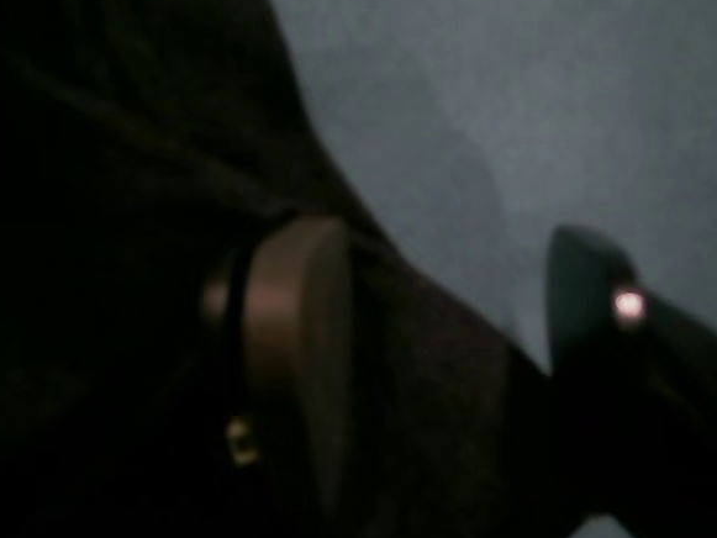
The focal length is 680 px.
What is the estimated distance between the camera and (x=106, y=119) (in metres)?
0.12

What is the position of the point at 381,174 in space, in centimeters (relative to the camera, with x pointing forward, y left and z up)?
(13.2, -0.5, 1.8)

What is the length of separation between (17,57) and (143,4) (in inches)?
0.84

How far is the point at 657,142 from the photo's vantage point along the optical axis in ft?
0.44

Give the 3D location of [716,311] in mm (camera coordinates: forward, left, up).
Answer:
(137, -77, -9)

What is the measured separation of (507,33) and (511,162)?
0.02 m

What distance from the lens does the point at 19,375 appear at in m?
0.12

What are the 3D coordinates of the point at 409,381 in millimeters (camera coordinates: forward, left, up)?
(127, -10, -21)

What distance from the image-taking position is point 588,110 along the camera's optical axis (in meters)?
0.13

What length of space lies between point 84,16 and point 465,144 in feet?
0.23

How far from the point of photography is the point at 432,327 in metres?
0.13

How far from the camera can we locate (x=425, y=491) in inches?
5.03

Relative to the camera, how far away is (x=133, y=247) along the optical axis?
0.393 ft

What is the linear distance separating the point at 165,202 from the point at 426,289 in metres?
0.05

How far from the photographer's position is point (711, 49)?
5.24 inches

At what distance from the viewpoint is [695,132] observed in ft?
0.44

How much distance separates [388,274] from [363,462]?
0.118ft

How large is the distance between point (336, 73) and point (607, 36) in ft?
0.18
